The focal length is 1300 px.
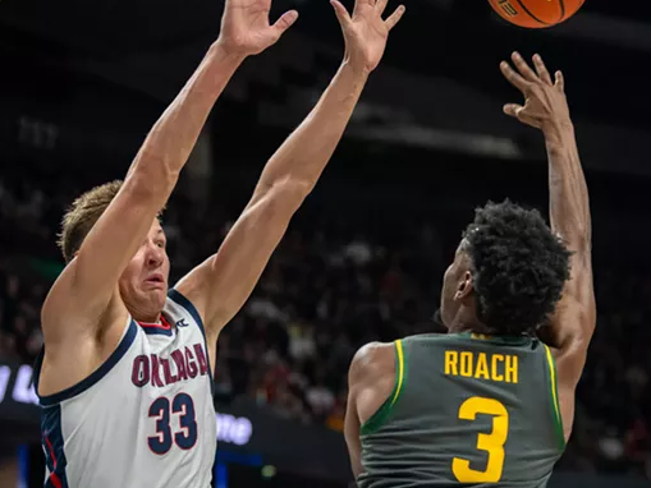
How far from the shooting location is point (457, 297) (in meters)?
2.90

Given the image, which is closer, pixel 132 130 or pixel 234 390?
pixel 234 390

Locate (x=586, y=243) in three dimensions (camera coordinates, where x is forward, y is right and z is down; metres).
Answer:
(3.33, 0.67, 0.00)

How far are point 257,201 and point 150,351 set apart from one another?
58 cm

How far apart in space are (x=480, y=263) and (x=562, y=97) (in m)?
1.06

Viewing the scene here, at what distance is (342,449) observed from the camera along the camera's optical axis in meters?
12.7

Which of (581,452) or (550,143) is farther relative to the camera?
(581,452)

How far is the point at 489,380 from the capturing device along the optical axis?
9.19 ft

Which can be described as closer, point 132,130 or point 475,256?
point 475,256

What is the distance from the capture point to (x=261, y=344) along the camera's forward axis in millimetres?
13323

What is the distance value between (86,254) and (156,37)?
13.1m

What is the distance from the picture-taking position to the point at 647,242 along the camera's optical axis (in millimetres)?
20919

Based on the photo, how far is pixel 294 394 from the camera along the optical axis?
513 inches

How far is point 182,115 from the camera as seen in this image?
2972mm

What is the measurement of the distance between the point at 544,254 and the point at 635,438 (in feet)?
41.3

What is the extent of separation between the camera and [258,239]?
342 centimetres

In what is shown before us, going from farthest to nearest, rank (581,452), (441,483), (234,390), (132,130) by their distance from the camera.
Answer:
(132,130) → (581,452) → (234,390) → (441,483)

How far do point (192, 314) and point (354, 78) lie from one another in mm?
764

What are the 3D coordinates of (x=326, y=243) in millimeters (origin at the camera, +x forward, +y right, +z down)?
(17282, 17, -9)

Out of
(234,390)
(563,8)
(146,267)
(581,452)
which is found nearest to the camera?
(146,267)

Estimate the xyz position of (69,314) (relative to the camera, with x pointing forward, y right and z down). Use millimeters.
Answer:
(2918, -574, 159)

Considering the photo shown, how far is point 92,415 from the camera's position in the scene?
2995mm

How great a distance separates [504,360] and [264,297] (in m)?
11.7
